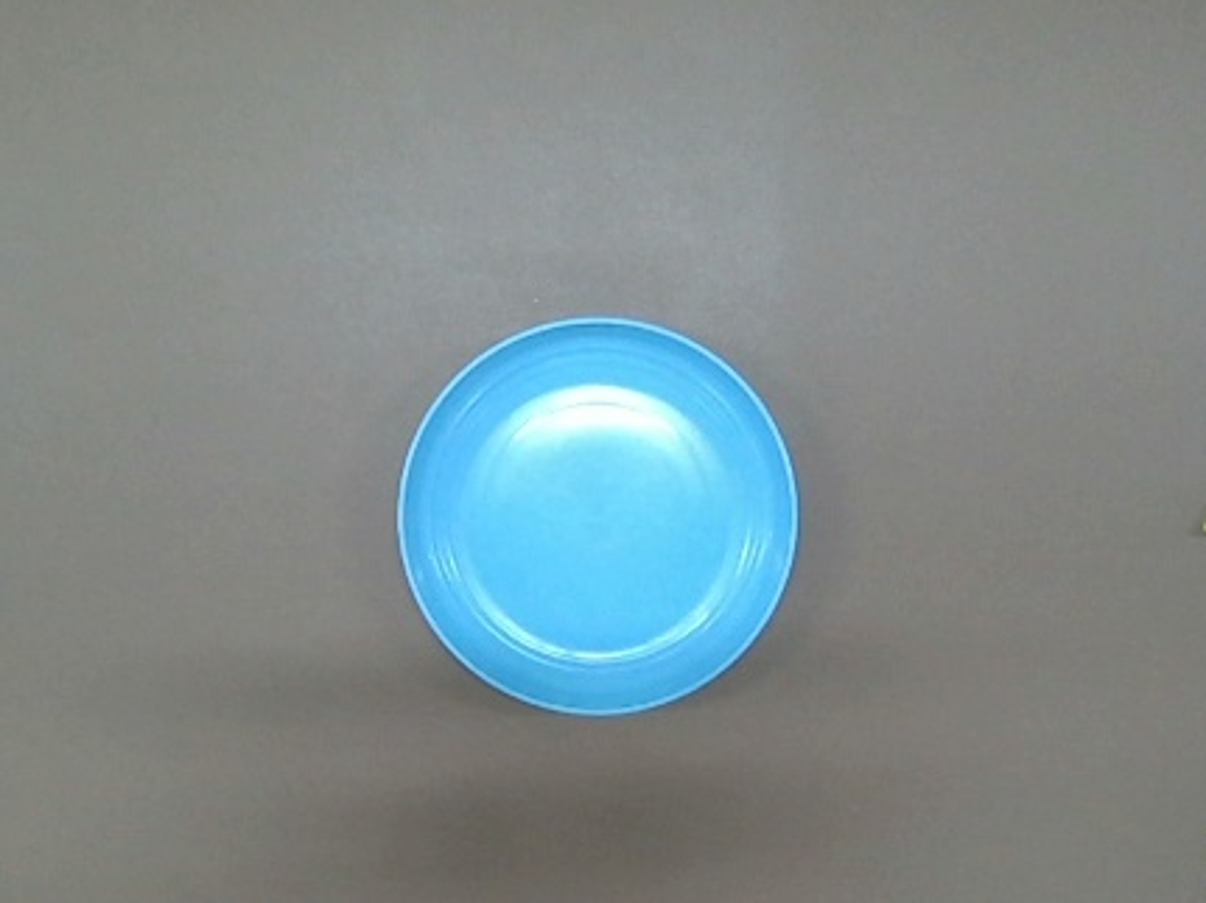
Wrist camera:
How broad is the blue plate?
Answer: It measures about 20 cm.
